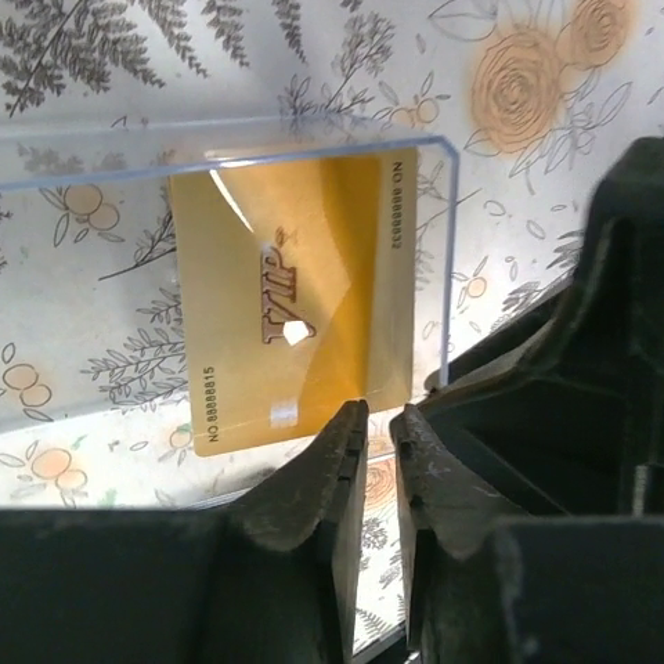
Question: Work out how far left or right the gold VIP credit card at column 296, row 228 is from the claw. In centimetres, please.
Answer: left 2.2

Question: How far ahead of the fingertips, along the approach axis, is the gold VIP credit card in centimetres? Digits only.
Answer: 4.1

